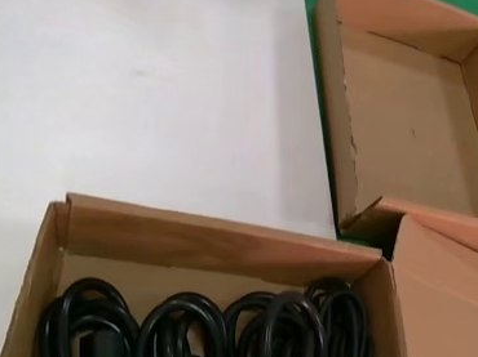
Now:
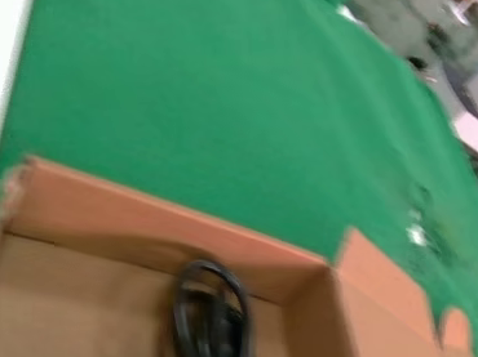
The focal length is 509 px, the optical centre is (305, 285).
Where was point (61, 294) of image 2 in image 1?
[349, 45]
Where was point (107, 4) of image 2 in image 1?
out of view
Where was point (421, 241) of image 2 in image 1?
out of view
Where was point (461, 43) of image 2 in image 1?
out of view
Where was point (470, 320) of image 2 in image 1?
out of view
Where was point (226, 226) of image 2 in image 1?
out of view
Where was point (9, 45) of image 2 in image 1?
out of view
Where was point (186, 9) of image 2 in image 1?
out of view
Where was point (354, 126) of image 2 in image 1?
out of view
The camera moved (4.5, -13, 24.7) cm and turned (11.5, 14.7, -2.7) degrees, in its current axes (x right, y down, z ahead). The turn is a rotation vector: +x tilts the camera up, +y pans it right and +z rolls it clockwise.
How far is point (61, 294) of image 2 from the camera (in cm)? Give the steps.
Same point in image 1: (349, 45)
Lens distortion: small
With the camera's turn undone = (349, 45) rotated by (-11.5, -14.7, 2.7) degrees = (227, 159)
Disparity in x = 227 - 61 = 166 px
Pixels from centre = 227 - 305 = -78 px
Depth = (focal length * move right - pixels from centre * move ahead) / disparity = (509 * 4.5 - (-78) * 24.7) / 166 = (2290.5 - (-1926.6)) / 166 = 4217.1 / 166 = 25.4 cm
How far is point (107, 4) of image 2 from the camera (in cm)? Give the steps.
Same point in image 1: out of view, so can't triangulate
Estimated depth ~ 39.3 cm
